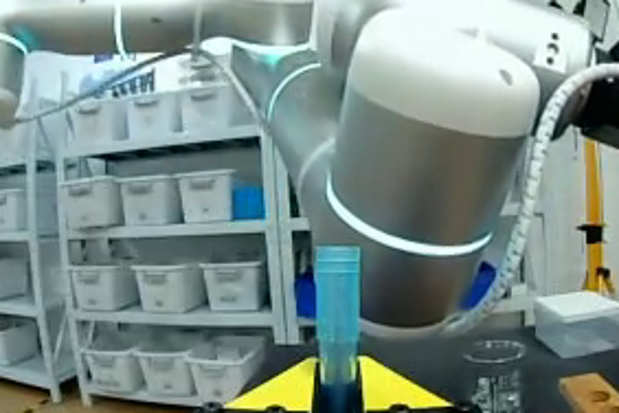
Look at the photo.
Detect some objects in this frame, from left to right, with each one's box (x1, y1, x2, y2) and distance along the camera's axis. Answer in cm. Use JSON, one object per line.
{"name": "white storage bin", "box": [59, 176, 123, 228], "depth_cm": 200.0}
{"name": "white storage bin", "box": [70, 264, 138, 312], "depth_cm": 204.2}
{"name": "white storage bin", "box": [70, 97, 127, 145], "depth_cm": 211.3}
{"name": "white storage bin", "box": [83, 334, 145, 395], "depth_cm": 203.1}
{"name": "white storage bin", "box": [116, 176, 180, 226], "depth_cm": 207.3}
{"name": "white storage bin", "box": [125, 92, 182, 141], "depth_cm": 212.5}
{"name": "white storage bin", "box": [132, 264, 204, 314], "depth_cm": 204.0}
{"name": "white storage bin", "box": [136, 334, 198, 398], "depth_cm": 198.9}
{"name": "white storage bin", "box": [178, 169, 235, 222], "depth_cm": 206.6}
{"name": "white storage bin", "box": [180, 83, 252, 132], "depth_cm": 211.7}
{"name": "white storage bin", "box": [187, 336, 263, 402], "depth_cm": 193.2}
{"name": "white storage bin", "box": [202, 259, 268, 312], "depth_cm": 206.5}

